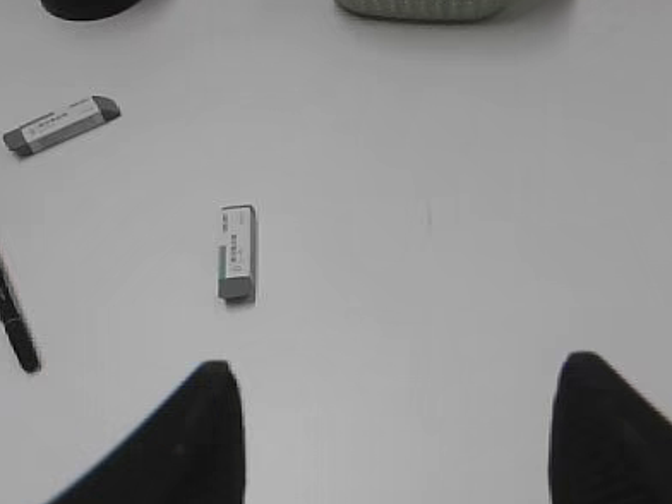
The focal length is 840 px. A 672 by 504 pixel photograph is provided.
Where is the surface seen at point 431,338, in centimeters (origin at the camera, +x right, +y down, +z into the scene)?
(4.5, 4.1, 39.3)

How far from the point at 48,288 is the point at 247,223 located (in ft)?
0.34

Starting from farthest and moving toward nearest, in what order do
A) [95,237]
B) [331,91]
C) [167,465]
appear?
1. [331,91]
2. [95,237]
3. [167,465]

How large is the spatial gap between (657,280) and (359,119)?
0.19 metres

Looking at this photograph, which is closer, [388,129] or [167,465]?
[167,465]

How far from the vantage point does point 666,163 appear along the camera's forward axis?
0.44 meters

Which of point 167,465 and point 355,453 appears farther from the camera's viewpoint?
point 355,453

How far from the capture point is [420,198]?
0.45 meters

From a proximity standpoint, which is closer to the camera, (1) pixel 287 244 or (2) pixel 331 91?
(1) pixel 287 244

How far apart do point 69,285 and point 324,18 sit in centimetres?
23.4

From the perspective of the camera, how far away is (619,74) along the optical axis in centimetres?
48.3

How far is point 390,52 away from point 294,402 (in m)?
0.24

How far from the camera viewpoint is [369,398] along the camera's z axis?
0.38 meters

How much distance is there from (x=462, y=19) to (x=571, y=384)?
450mm

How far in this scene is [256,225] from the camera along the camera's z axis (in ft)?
1.47

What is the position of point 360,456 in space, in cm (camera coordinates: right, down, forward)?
(1.1, 8.8, 36.3)

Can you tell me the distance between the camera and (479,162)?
1.495 ft

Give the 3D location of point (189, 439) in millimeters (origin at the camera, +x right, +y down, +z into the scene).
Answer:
(-16, 21, 96)

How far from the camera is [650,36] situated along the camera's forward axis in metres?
0.50

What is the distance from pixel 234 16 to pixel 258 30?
2.3 centimetres

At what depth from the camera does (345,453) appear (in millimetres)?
365

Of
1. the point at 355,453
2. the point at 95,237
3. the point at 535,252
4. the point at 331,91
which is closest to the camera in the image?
the point at 355,453

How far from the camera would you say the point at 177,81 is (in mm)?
521
